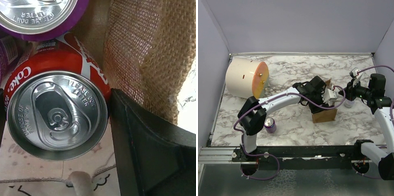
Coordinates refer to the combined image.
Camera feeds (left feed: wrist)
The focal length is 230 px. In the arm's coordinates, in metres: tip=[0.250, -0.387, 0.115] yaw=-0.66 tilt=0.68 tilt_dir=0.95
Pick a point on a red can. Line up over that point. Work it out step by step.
Red can: pixel (56, 124)
Spot straight below the gripper: (58, 94)
Offset right in the image ~ 0.002 m
Offset up in the image ~ -0.004 m
Image right, in the arm's axes = (cos(yaw), sin(yaw)) = (cos(-0.66), sin(-0.66)) = (0.790, -0.613)
Image up, in the arm's axes = (-sin(yaw), cos(yaw)) = (0.613, 0.790)
Move = offset right * image right + offset up * image up = 0.002 * (0.790, -0.613) + (-0.004) * (0.613, 0.790) = (-0.001, -0.004) m
New position = tip + move = (0.250, -0.387) + (-0.001, -0.004) = (0.249, -0.391) m
Length of the move = sqrt((-0.001)**2 + (-0.004)**2) = 0.004 m
Lined up before the move (within 0.02 m)? 0.004 < 0.02, so yes
